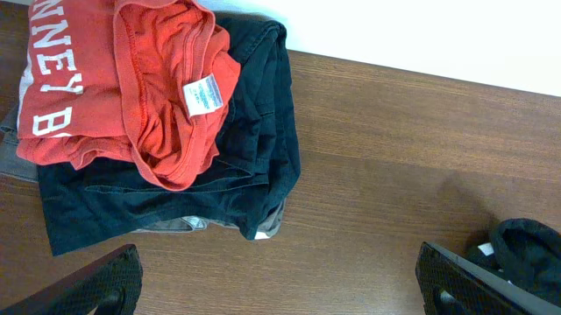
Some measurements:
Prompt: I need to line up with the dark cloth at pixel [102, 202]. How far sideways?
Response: Left by 19.1 centimeters.

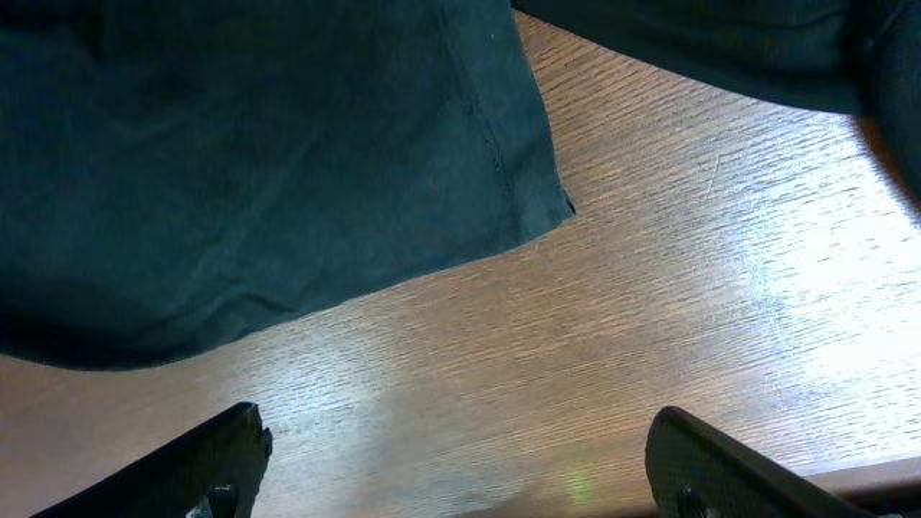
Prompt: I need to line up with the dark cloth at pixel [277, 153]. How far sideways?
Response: Left by 7.6 centimeters.

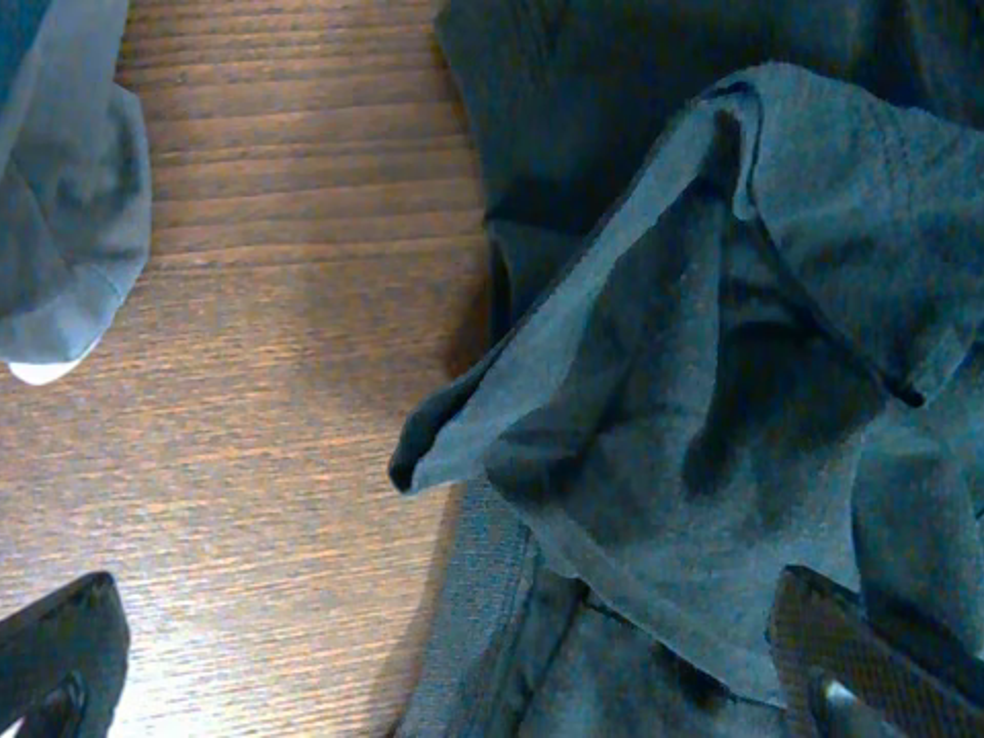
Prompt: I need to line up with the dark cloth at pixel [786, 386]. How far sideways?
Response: Right by 8.1 centimeters.

